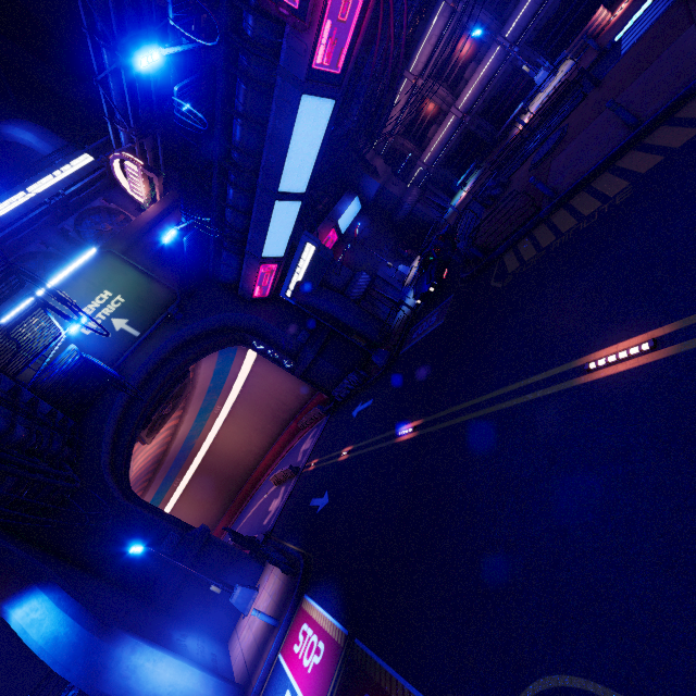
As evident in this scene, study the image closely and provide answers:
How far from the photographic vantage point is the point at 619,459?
5.18 meters

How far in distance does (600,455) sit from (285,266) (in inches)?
910

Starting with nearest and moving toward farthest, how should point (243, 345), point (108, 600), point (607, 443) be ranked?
point (607, 443)
point (108, 600)
point (243, 345)

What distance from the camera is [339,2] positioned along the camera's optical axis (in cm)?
1012

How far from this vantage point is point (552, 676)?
4.37 m

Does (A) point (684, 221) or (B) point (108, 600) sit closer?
(A) point (684, 221)

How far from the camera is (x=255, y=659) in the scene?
1264 cm

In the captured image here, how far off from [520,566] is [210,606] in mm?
17526

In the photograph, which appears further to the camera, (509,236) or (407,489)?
(509,236)

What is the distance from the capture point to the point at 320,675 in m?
8.82

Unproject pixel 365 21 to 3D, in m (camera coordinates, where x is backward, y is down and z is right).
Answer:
(-10.73, -10.08, 0.55)

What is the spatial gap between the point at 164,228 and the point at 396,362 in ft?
61.8

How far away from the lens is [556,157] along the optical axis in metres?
14.4

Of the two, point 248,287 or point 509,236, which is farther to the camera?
point 248,287

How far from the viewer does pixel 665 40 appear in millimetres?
11445

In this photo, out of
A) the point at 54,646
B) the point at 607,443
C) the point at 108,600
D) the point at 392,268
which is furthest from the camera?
the point at 392,268

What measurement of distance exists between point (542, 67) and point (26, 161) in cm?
4297

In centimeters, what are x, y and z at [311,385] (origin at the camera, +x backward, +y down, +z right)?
(-2917, 315, -305)

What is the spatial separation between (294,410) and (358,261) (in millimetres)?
16241

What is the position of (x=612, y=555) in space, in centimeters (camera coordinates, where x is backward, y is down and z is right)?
(-455, 271, 346)

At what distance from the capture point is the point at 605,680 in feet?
12.8

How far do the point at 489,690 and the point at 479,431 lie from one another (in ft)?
15.9

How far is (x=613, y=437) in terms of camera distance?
17.9ft
